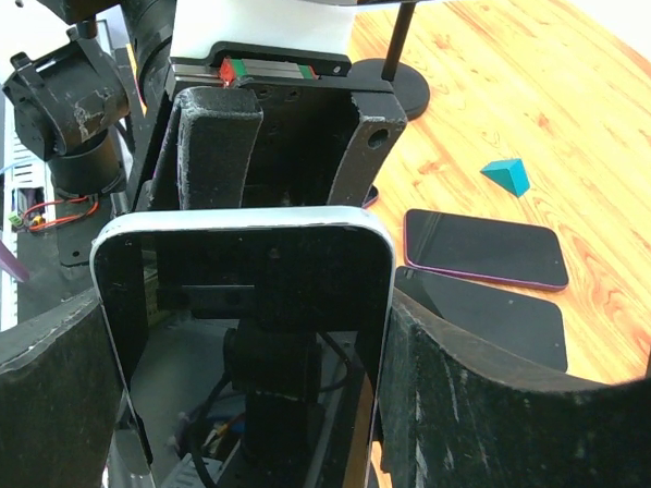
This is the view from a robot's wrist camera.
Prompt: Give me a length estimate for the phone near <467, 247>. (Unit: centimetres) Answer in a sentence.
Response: Along its longest axis, the phone near <467, 247> measures 14.9 cm.

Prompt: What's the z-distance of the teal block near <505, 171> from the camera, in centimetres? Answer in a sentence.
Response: The image puts the teal block near <505, 171> at a depth of 48.8 cm.

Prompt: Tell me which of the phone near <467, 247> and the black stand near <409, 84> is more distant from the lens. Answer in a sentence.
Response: Between the phone near <467, 247> and the black stand near <409, 84>, the more distant from the lens is the black stand.

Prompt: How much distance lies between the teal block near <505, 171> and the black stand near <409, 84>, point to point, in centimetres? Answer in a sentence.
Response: The actual distance between the teal block near <505, 171> and the black stand near <409, 84> is close to 16.4 cm.

